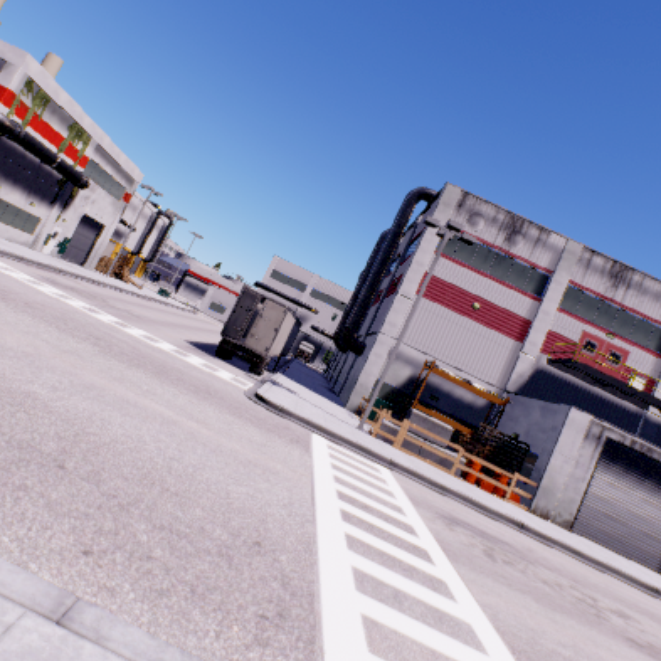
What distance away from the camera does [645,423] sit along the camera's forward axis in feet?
106

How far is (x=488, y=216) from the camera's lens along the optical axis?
32.6 metres

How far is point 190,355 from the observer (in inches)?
935

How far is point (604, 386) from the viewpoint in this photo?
1255 inches

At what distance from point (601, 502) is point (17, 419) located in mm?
24371

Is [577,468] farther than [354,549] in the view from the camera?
Yes

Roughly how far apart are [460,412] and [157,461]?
2609 centimetres

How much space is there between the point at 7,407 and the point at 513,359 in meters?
29.3

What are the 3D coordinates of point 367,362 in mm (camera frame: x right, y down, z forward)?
(2116, 1740, 31815)

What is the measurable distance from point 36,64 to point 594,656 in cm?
3811

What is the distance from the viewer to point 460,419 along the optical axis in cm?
3231

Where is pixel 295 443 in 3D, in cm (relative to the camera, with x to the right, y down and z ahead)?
(-100, 306, 1527)

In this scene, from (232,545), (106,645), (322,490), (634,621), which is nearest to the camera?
(106,645)

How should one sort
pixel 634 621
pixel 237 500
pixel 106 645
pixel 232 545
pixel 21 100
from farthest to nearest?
pixel 21 100 > pixel 634 621 > pixel 237 500 > pixel 232 545 > pixel 106 645

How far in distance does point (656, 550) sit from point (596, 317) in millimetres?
13298

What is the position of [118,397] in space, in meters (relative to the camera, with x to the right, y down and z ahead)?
(-4.27, 1.31, 10.85)

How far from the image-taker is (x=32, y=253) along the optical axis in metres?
35.8

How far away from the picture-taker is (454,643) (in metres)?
7.18

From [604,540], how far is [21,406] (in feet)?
80.9

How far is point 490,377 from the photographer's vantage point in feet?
106

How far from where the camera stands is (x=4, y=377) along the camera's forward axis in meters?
8.63

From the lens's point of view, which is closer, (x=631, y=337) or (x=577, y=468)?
(x=577, y=468)
